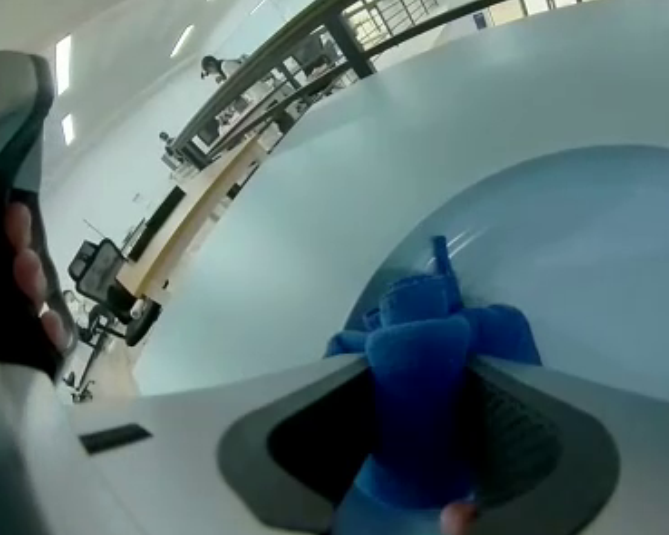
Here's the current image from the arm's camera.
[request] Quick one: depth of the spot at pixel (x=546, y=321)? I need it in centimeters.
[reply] 10.9 cm
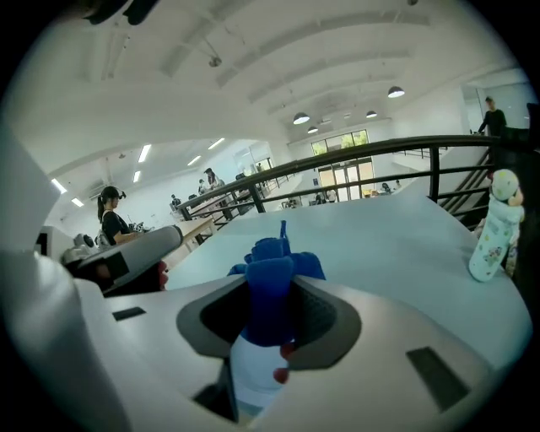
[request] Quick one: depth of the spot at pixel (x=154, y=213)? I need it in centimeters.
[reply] 436.6 cm
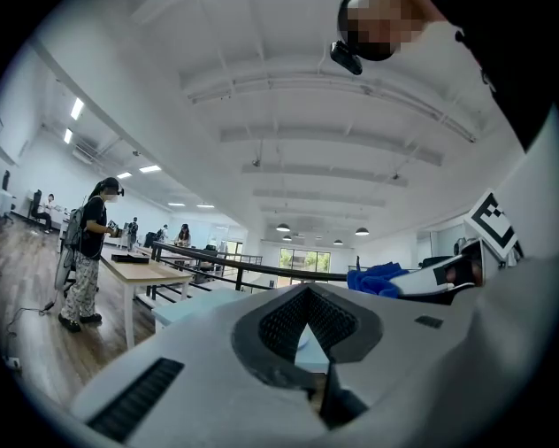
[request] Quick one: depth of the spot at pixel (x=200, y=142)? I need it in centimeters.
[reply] 224.0 cm
